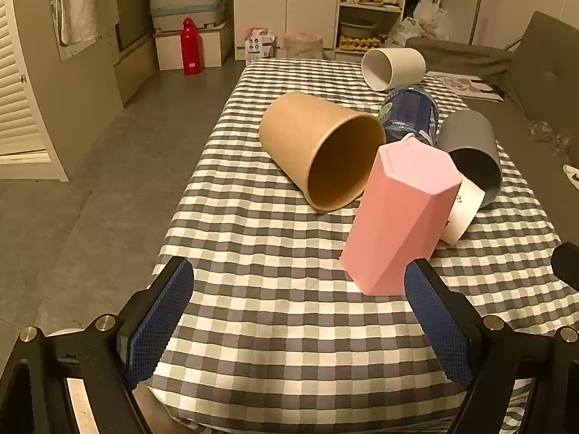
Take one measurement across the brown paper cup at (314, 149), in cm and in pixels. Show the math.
True span ≈ 7.2 cm
Opposite edges: (298, 186), (335, 104)
Span in pixels = √((335 − 298)² + (186 − 104)²) = 90 px
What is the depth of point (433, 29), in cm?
180.0
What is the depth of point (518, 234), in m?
0.24
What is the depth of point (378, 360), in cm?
15.8
